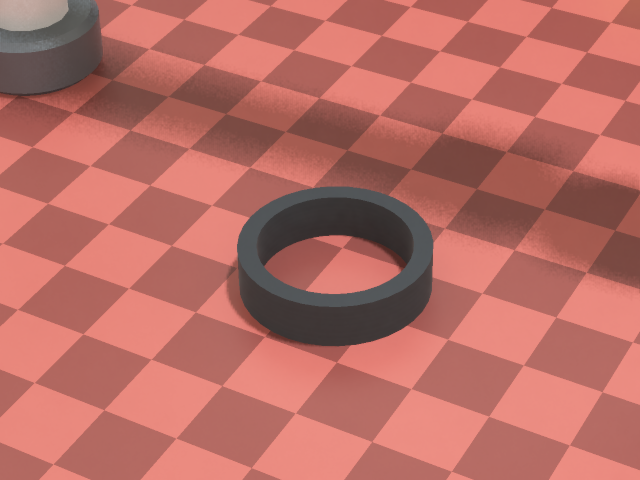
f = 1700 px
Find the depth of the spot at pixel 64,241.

86.5 cm

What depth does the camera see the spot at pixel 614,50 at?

100.2 cm

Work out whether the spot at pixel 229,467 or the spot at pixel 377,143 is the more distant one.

the spot at pixel 377,143

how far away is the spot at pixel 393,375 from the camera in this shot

78.1 cm

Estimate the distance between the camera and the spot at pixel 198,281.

83.7 cm

